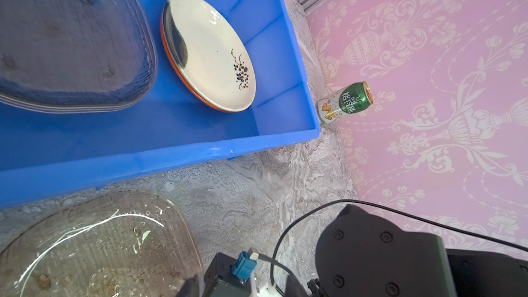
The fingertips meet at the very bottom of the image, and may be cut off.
Is the plastic bin @ (12, 156) less than 10 centimeters from where the fingers end?
Answer: nope
